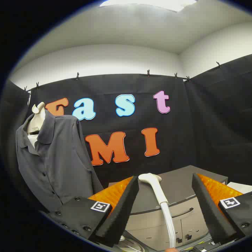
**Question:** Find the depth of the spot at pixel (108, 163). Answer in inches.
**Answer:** 39.7 in

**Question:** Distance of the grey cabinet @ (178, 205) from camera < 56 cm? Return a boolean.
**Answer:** true

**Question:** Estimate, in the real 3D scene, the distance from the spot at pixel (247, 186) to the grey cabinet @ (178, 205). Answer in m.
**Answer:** 0.368 m

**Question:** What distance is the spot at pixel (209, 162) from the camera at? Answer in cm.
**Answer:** 101.0 cm

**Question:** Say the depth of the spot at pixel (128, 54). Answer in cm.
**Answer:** 156.0 cm

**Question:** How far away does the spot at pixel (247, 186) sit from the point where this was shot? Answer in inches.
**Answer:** 8.5 in

